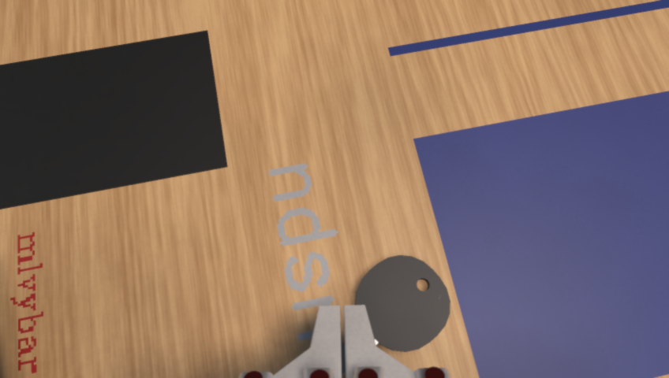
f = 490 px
Operator: Which sits in front relative to the camera, pixel (55, 286) or pixel (603, 38)?
a: pixel (603, 38)
b: pixel (55, 286)
Robot: b
Operator: What is the true 3D distance from pixel (293, 178) to the key at (402, 304)?
a: 55 millimeters
b: 30 millimeters
Robot: a
Operator: Tell me the distance from the camera to the key at (402, 304).
a: 150 millimeters
b: 266 millimeters
Robot: a
Operator: how far is pixel (603, 38) from pixel (147, 136) in real life
a: 84 millimeters
b: 171 millimeters
c: 348 millimeters
Robot: b
Operator: What's the distance from my viewpoint to pixel (601, 231)?
a: 250 millimeters
b: 161 millimeters
c: 103 millimeters
d: 67 millimeters
Robot: b
